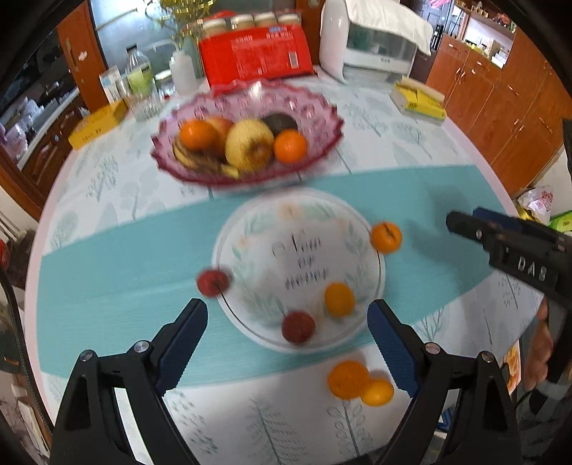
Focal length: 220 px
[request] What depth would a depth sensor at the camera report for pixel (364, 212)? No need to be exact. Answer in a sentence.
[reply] It's about 11 in away.
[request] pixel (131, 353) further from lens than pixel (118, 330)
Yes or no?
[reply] no
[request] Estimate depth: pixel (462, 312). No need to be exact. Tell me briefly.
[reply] Close to 9 in.
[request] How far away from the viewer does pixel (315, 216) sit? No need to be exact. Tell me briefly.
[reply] 11 in from the camera.
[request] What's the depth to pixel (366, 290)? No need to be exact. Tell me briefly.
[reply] 9 in from the camera.
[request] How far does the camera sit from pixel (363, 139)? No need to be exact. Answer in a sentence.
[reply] It's roughly 14 in from the lens.
